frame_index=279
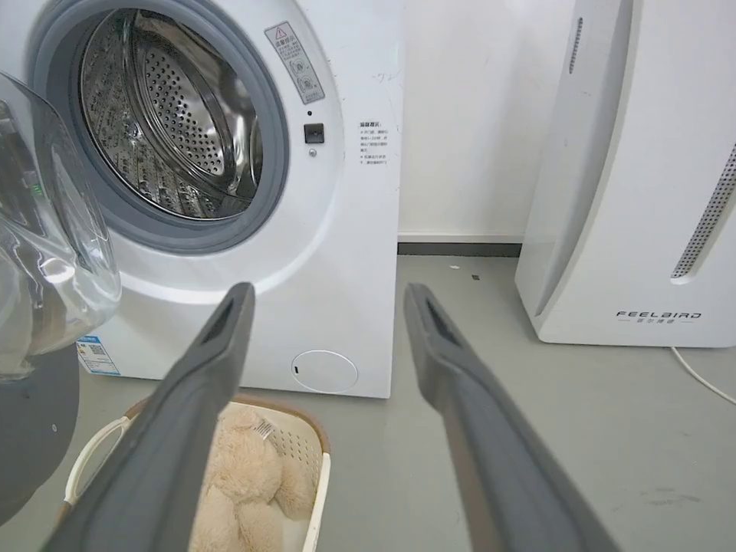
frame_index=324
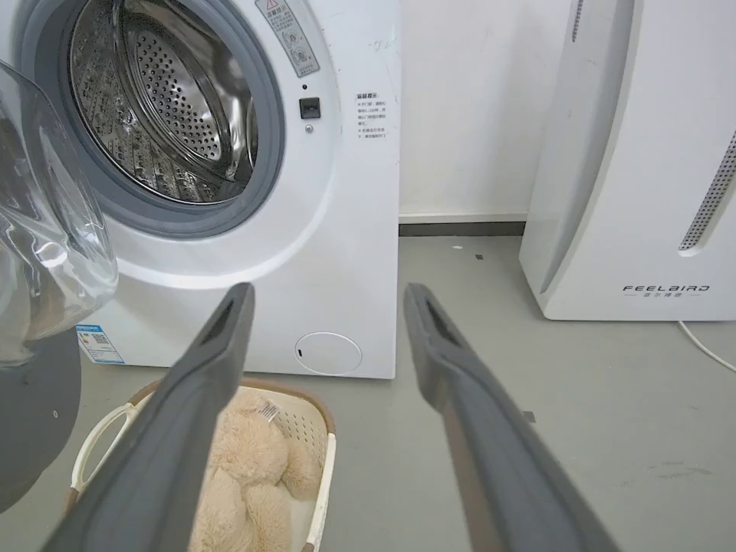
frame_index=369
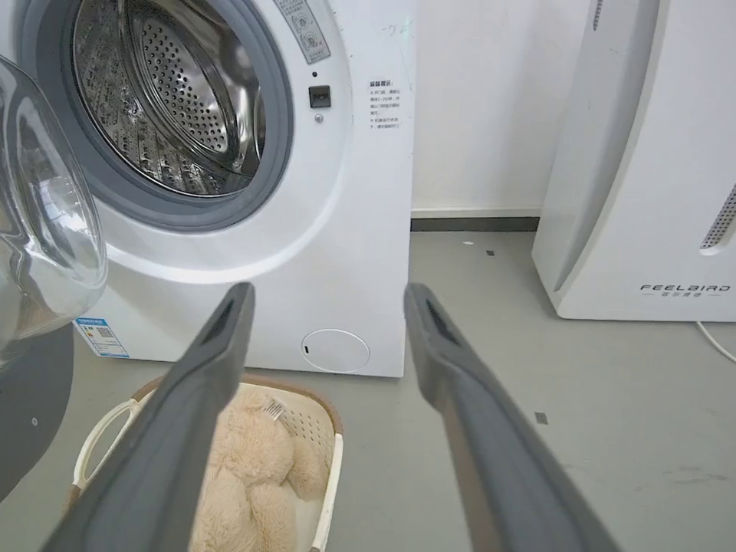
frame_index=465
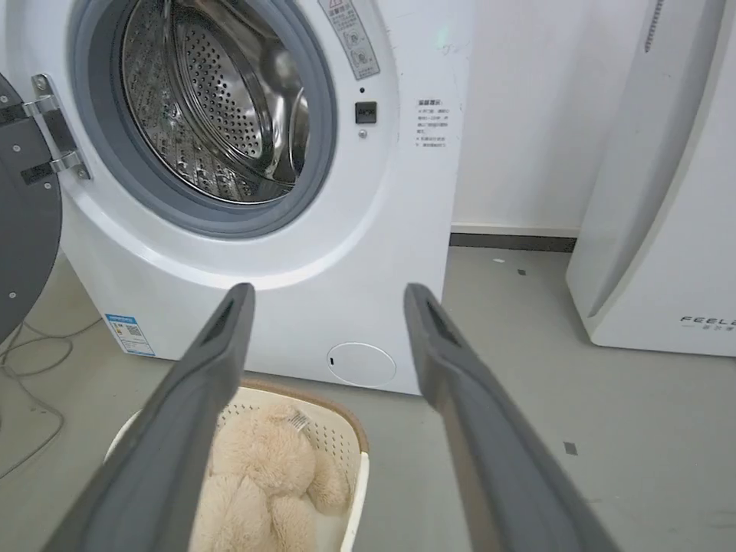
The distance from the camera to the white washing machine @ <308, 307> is 56.1 cm.
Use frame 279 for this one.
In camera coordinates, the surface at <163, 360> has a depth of 65.8 cm.
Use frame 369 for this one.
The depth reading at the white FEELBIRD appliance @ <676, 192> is 58.3 cm.
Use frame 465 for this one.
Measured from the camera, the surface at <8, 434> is 61.2 cm away.
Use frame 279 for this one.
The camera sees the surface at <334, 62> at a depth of 36.8 cm.
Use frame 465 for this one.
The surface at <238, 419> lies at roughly 50.8 cm from the camera.
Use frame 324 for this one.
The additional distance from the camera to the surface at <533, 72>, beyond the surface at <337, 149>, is 39.1 cm.
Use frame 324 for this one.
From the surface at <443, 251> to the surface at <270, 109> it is 70.7 cm.
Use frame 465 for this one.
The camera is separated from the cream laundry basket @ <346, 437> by 48.9 cm.
